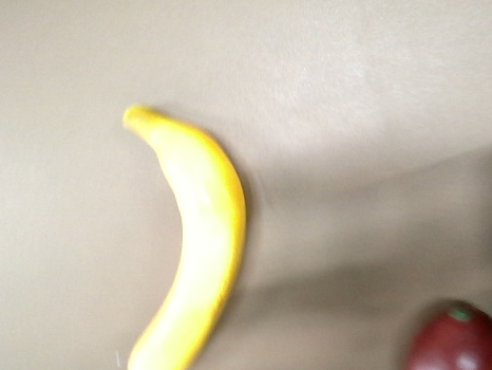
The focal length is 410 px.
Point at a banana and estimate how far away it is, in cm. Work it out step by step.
Pixel: (203, 254)
Edge pixels: (184, 123), (188, 367)
Span in the image = √((188 − 184)² + (367 − 123)²) = 244 px
Real span ≈ 15.5 cm
Depth = focal length × real span / span in the image = 410 × 15.5 / 244 = 26.0 cm
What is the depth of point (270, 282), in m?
0.277
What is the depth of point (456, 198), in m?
0.250
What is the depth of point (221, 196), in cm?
23.7
